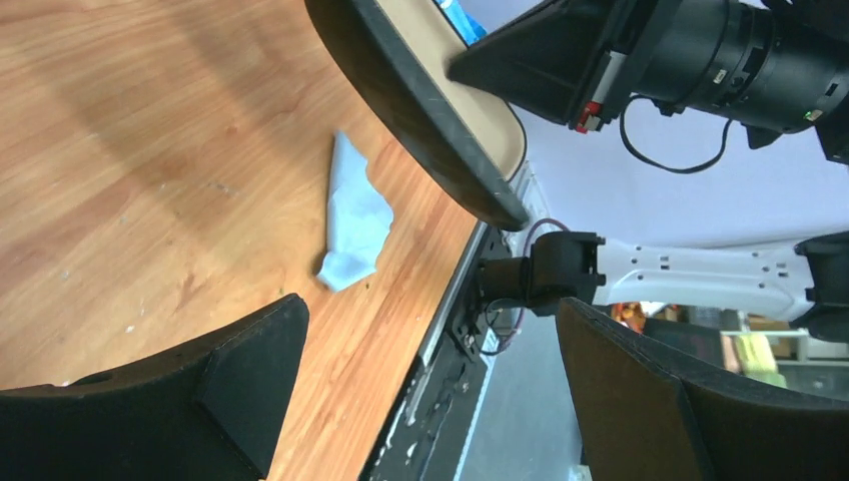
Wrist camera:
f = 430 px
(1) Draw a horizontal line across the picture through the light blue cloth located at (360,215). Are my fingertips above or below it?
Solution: below
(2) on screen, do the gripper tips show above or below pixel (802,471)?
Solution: above
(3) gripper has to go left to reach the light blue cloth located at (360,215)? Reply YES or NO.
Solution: YES
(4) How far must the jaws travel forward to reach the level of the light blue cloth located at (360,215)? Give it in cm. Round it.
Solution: 18 centimetres
